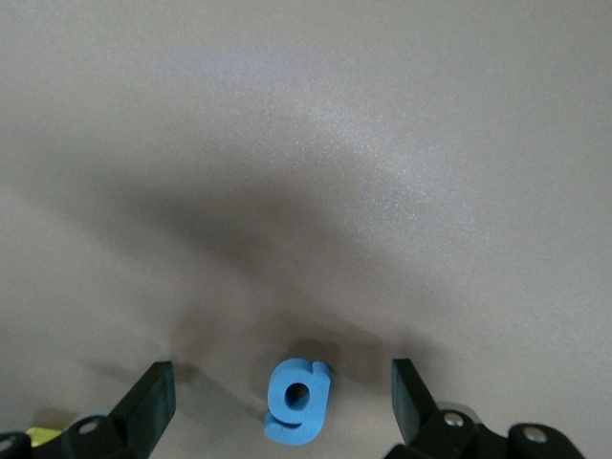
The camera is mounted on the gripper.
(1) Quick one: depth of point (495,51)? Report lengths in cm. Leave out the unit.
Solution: 13.4
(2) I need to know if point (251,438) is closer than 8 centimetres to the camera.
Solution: No.
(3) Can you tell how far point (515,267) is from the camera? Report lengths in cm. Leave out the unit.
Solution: 14.5
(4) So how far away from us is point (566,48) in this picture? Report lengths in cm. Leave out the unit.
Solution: 13.4
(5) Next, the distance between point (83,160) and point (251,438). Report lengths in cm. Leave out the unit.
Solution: 12.7
